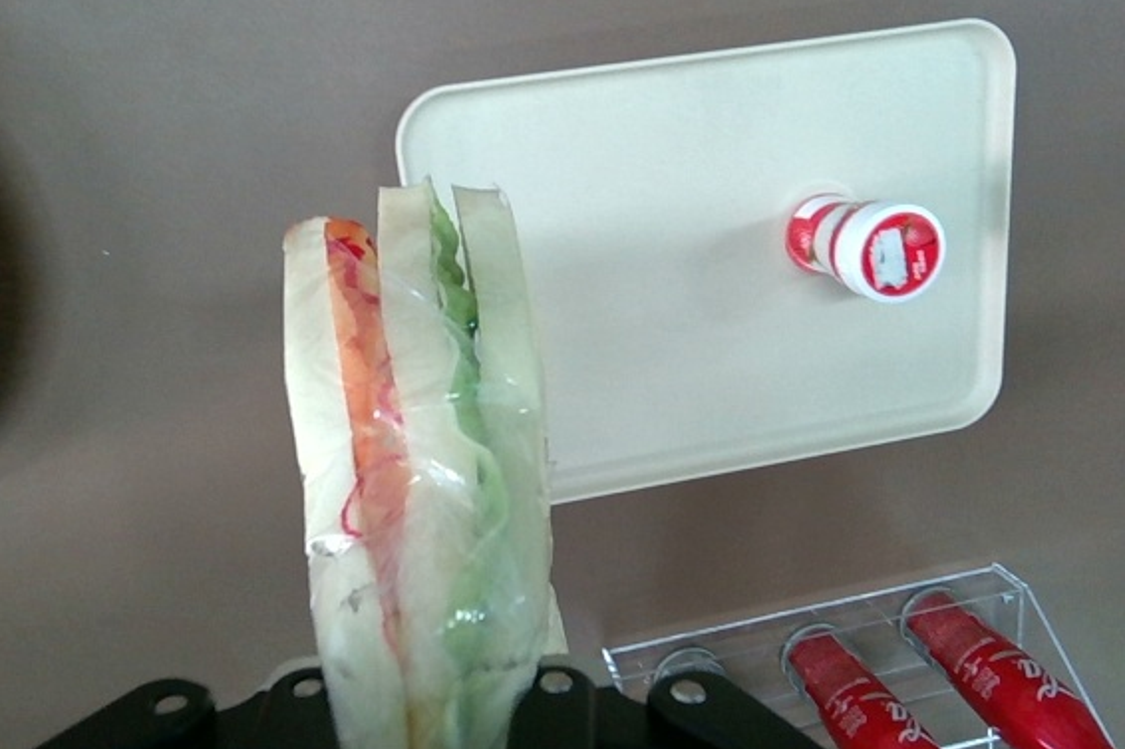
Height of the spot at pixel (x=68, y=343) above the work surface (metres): 0.000
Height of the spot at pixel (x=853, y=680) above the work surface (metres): 0.059
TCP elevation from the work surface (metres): 0.313
